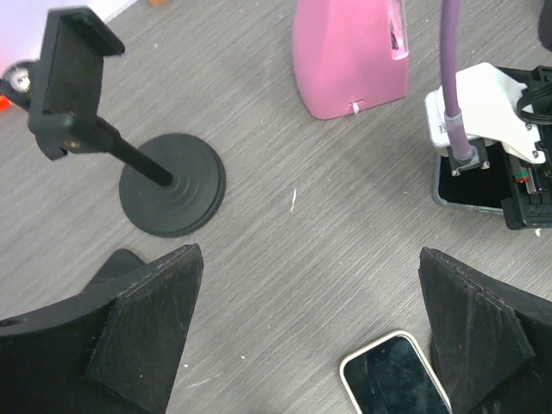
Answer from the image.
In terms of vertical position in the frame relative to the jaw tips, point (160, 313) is further down.
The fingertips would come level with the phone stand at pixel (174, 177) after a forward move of 187 mm.
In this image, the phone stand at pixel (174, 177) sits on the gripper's left.
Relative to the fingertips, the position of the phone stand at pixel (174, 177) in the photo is higher.
